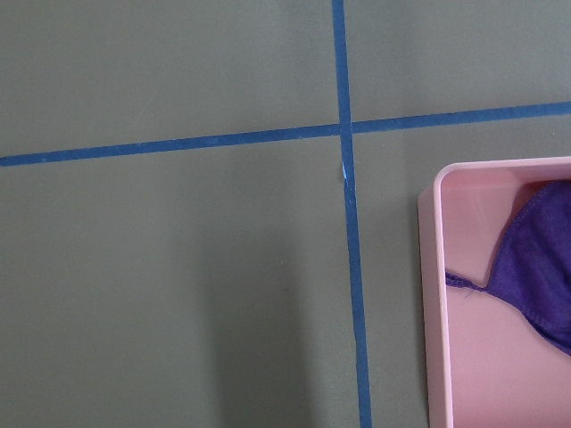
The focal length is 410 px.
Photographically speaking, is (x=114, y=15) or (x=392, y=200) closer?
(x=392, y=200)

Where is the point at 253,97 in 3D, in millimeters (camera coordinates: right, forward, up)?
(-30, 374, 104)

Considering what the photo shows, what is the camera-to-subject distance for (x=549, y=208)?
32.7 centimetres

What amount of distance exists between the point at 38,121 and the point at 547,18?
46.8 cm

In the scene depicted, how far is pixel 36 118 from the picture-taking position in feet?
1.310

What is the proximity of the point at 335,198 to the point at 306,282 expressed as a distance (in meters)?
0.079

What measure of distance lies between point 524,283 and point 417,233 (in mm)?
94

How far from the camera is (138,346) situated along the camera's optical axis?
38.7cm

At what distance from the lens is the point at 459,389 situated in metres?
0.352

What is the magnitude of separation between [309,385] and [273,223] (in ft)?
0.488

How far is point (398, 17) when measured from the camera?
35.8cm

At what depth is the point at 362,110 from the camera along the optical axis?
14.27 inches

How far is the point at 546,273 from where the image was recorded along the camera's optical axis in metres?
0.331

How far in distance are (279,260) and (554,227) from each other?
22.5cm

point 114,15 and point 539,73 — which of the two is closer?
point 539,73

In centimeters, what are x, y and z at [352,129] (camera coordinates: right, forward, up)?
(5.8, 36.4, 7.3)

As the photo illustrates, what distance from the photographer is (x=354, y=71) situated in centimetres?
36.3

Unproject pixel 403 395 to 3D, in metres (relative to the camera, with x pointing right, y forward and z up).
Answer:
(0.102, 0.359, -0.159)

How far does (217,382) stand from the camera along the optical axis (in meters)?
0.379

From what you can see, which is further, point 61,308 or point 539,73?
point 61,308

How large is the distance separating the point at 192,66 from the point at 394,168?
0.206 meters
